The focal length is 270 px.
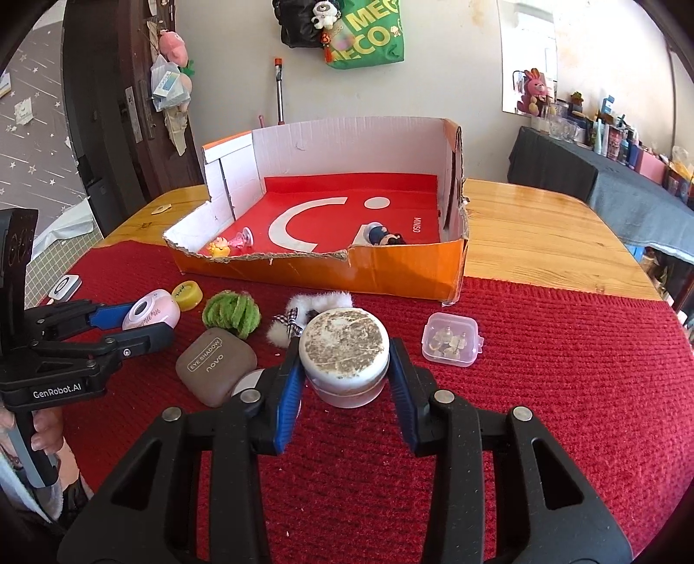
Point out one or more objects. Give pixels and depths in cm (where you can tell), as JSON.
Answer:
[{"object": "fuzzy green scrunchie", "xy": [232, 313], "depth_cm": 16.9}, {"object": "white fluffy toy", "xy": [321, 304]}, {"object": "squat white jar", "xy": [345, 358], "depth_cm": 9.3}, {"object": "matte taupe eyeshadow case", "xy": [215, 371], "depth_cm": 14.0}]

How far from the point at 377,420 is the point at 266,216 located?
28.6 cm

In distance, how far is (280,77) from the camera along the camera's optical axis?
1016 mm

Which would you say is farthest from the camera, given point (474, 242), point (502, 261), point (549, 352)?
point (474, 242)

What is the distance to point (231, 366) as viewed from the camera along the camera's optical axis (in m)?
0.144

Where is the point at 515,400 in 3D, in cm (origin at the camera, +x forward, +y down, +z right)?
(12.1, 7.2, 10.0)

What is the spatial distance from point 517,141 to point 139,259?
4.615 feet

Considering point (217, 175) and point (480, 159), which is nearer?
point (217, 175)

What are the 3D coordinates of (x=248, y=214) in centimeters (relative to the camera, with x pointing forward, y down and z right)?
(34.8, -8.7, -13.3)

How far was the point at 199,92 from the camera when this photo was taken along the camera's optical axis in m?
1.143

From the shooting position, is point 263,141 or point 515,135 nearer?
point 263,141

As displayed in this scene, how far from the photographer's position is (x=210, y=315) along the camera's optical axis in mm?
170

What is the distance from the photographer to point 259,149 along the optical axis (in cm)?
35.7

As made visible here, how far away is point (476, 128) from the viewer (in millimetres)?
996

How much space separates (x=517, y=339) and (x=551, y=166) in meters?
0.906

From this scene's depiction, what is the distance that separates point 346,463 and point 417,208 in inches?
11.03

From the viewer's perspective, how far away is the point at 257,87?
1.091 metres

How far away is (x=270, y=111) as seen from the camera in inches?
46.12
